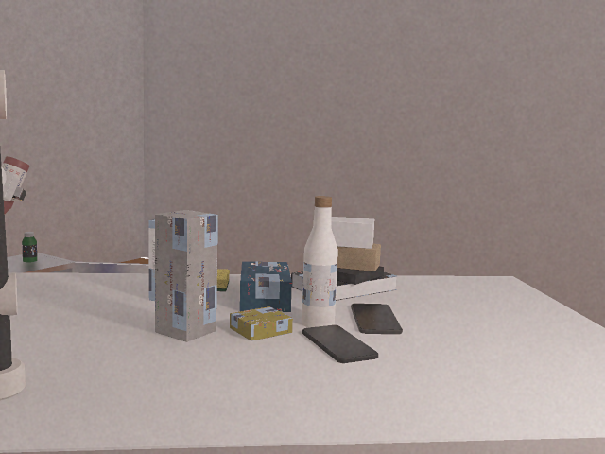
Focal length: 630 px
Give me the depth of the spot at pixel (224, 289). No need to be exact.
132 cm
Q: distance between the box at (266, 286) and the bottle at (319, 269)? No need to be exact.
14 cm
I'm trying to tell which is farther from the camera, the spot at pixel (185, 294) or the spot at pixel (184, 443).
the spot at pixel (185, 294)
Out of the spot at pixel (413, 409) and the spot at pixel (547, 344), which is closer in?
the spot at pixel (413, 409)
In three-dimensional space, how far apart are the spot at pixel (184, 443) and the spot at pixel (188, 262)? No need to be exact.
35 cm
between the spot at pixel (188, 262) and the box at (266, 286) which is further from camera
the box at (266, 286)
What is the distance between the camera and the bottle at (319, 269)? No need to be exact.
109 cm
